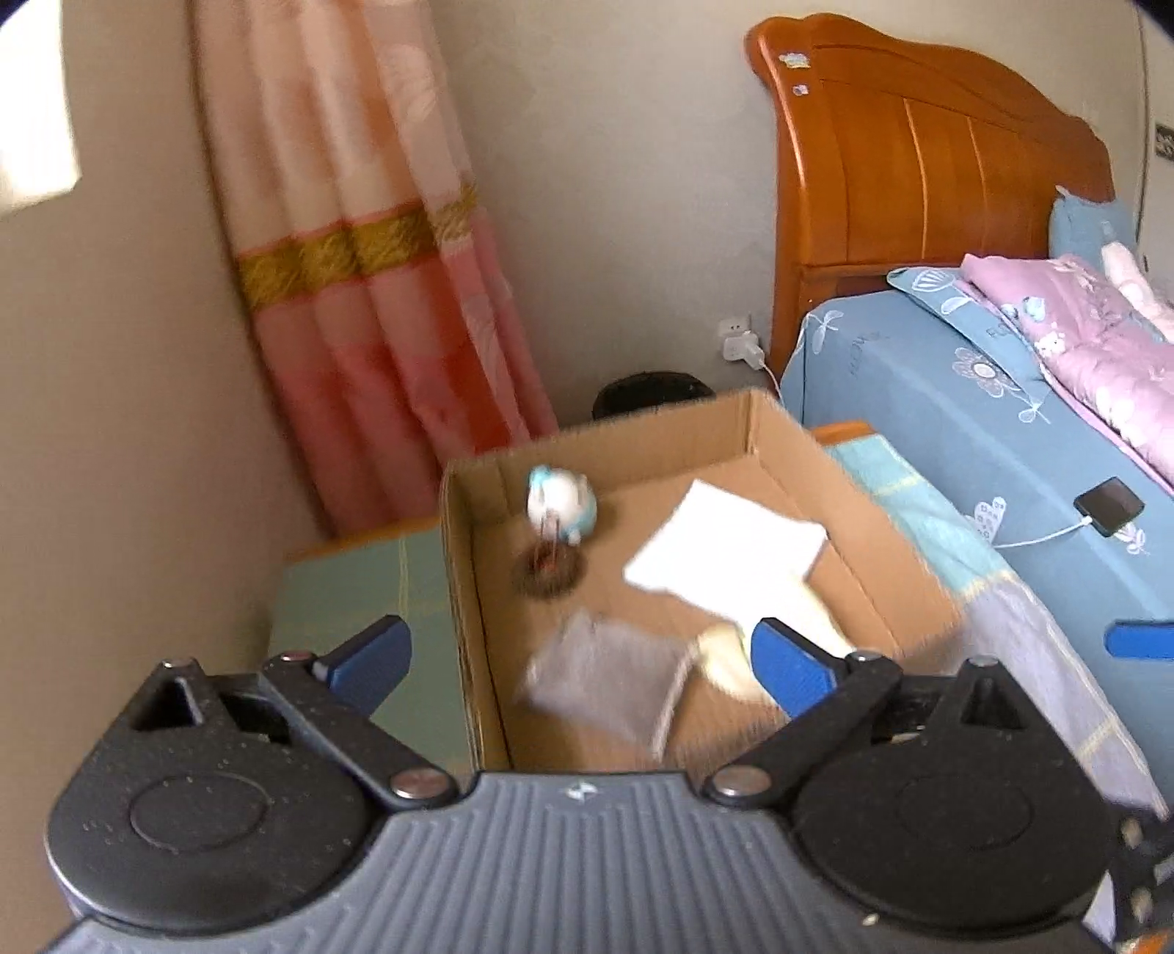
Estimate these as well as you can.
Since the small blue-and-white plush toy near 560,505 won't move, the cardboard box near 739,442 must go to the left in the image to meet it.
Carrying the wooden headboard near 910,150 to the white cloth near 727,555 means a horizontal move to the left in the frame.
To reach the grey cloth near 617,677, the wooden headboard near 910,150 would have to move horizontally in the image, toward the left.
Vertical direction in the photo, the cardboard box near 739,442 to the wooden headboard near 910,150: up.
